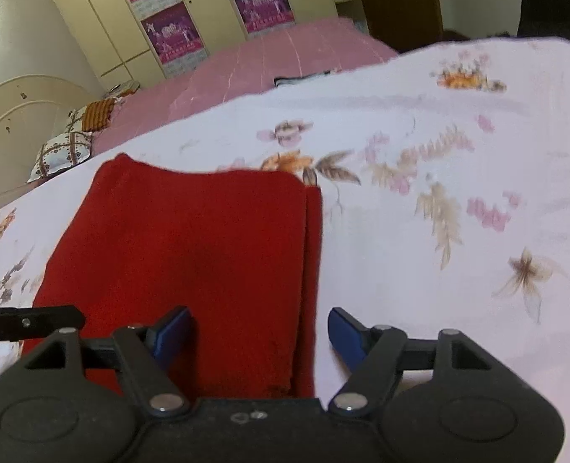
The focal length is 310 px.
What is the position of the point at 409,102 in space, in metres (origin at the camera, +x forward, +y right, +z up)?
(0.292, 0.134, 0.136)

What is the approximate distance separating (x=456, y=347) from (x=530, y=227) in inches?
5.99

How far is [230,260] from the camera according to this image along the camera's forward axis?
15.7 centimetres

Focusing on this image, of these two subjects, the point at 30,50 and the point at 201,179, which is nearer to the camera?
the point at 201,179

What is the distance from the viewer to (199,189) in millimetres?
207

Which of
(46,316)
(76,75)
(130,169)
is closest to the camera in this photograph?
(46,316)

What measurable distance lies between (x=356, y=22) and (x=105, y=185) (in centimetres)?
286.5

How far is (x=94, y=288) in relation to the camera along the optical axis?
0.161m

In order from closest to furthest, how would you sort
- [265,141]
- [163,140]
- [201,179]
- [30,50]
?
1. [201,179]
2. [265,141]
3. [163,140]
4. [30,50]

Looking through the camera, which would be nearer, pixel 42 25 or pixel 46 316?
pixel 46 316

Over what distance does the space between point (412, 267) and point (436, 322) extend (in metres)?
0.039

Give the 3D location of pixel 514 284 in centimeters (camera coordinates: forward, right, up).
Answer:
(14.9, 13.9, -3.0)

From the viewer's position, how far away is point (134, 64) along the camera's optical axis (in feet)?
6.902

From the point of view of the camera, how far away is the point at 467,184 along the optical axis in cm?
20.7

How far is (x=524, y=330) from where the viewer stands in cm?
13.1

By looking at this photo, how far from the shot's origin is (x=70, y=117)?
166.3 cm

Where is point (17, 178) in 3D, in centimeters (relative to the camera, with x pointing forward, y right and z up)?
(124.0, -146.2, 31.2)

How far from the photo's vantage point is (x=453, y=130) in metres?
0.249

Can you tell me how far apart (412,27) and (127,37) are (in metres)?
2.581

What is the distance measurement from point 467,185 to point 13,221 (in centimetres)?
71.8

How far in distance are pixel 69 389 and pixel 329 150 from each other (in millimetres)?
267

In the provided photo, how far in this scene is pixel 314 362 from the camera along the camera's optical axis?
16.0cm

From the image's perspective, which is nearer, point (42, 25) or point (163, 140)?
point (163, 140)
